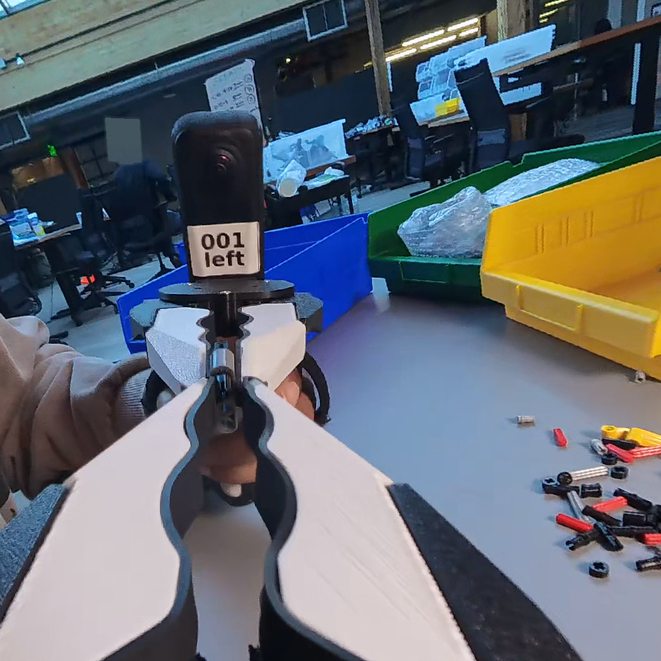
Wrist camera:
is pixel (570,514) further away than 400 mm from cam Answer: no
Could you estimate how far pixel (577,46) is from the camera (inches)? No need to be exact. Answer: It's about 126 in away.
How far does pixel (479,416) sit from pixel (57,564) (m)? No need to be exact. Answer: Around 0.35 m, point to point.
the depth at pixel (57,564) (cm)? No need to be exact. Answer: Depth: 7 cm.
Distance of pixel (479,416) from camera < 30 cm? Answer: no
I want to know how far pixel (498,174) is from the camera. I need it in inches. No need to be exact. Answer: It's about 32 in away.
